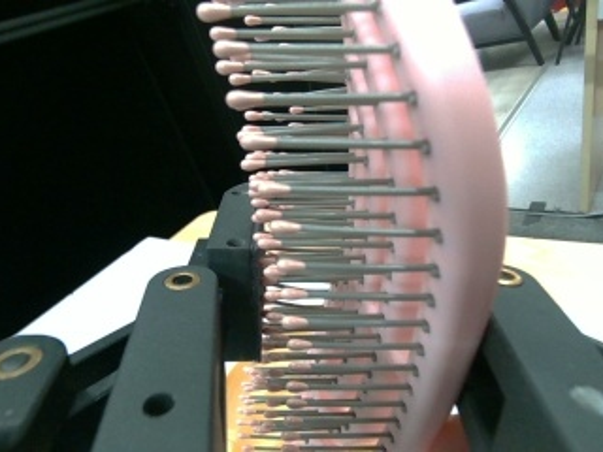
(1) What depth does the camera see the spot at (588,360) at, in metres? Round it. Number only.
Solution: 0.06
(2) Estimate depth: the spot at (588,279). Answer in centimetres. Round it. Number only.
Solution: 31
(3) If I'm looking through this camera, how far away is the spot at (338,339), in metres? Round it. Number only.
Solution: 0.08
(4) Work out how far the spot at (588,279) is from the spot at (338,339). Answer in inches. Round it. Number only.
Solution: 12
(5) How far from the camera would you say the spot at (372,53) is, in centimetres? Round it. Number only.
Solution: 6
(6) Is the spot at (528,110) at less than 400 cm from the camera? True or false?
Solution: True.
